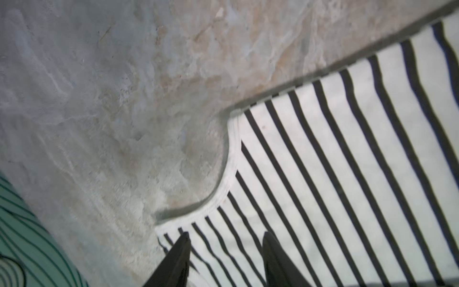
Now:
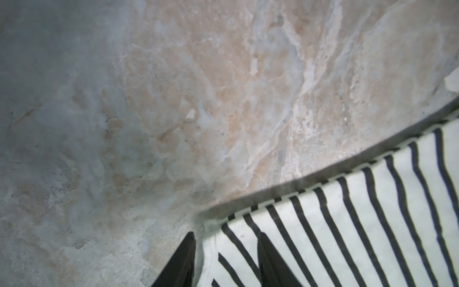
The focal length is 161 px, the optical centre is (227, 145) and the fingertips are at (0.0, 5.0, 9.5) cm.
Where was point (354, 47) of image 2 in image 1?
out of view
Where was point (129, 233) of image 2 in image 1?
[172, 127]
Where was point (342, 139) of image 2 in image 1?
[376, 17]
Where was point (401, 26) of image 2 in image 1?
out of view
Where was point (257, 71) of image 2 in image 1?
out of view
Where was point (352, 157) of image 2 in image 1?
[388, 37]
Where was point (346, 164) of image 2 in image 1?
[381, 46]
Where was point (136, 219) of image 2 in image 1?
[177, 115]
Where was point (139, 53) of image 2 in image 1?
out of view
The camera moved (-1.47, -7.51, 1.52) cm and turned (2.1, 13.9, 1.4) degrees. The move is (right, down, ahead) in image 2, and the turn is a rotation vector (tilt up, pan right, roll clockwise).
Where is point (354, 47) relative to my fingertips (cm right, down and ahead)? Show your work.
Match in image 1: out of view, so can't triangulate
Depth: about 10.7 cm
Right of the camera: about 8.5 cm
Down from the camera: about -6.1 cm
Offset = (right, down, depth) - fingertips = (8.5, -6.1, 10.7) - (0.0, 5.0, 9.5) = (8.5, -11.1, 1.2) cm
Between the fingers? no
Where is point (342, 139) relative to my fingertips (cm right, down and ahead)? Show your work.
Match in image 1: (376, 17)
Lens distortion: small
Without the rotation = (376, 17) rotated by (-2.1, -13.9, -1.4) degrees = (311, 43)
Parallax in y = 43 - 139 = -96 px
Pixels from centre = 43 - 145 = -102 px
Depth = (focal length * move down - pixels from centre * move ahead) / parallax = (161 * (-7.51) - (-102) * 1.52) / (-96) = (-1209.11 - (-155.04)) / (-96) = -1054.07 / (-96) = 11.0 cm
Right of the camera = (x - centre x) * depth / focal length = (342 - 227) * 11.0 / 161 = 7.9 cm
Down from the camera = (y - centre y) * depth / focal length = (139 - 145) * 11.0 / 161 = -0.4 cm
Offset = (right, down, depth) - fingertips = (7.9, -0.4, 11.0) - (0.0, 5.0, 9.5) = (7.9, -5.4, 1.5) cm
Between the fingers? no
